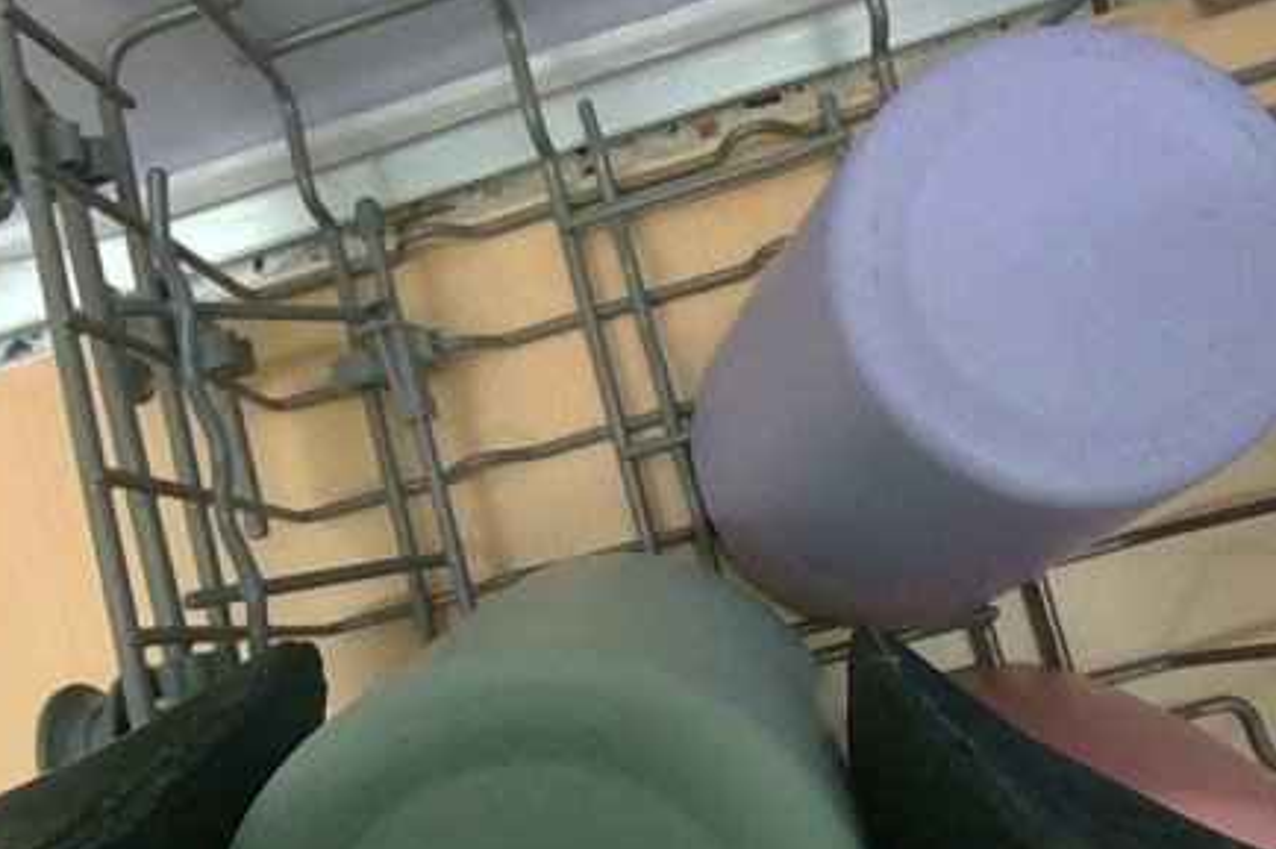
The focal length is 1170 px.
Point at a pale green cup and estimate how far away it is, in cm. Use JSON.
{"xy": [533, 832], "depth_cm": 8.9}
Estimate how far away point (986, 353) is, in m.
0.138
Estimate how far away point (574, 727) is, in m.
0.090
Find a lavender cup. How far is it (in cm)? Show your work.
Pixel: (1018, 333)
Endpoints: (877, 114), (1114, 530)
Span in the image = √((1114 - 877)² + (530 - 114)²) = 479 px
Actual span ≈ 5.9 cm
Depth = focal length · actual span / span in the image = 1170 · 5.9 / 479 = 14.4 cm
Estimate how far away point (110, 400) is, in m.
0.212
